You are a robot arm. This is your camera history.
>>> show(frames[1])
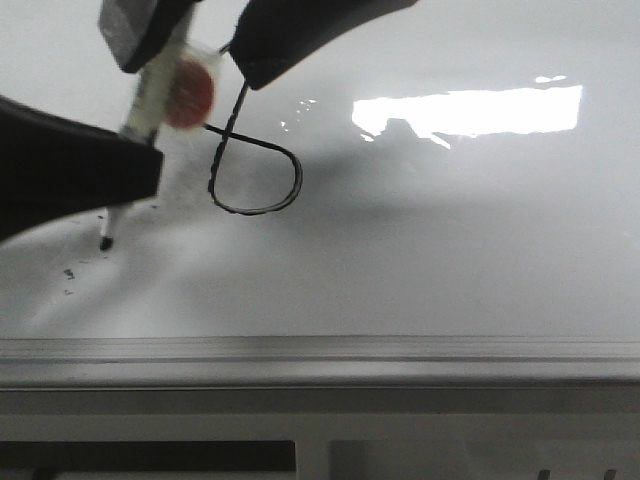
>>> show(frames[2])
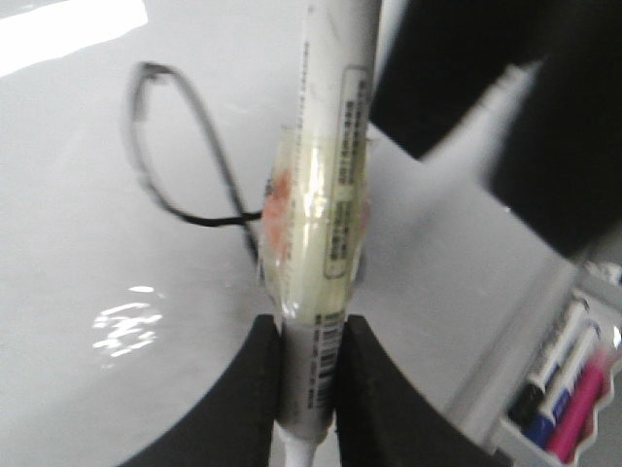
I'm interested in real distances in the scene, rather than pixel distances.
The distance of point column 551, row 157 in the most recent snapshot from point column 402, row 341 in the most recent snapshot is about 10.3 cm.
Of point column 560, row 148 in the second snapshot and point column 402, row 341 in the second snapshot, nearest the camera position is point column 560, row 148 in the second snapshot.
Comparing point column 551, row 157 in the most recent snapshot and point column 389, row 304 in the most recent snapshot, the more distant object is point column 389, row 304 in the most recent snapshot.
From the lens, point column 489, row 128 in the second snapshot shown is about 25.6 cm away.
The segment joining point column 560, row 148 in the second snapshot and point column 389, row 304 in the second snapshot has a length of 9.9 cm.
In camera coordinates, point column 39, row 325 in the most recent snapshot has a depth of 13.8 cm.
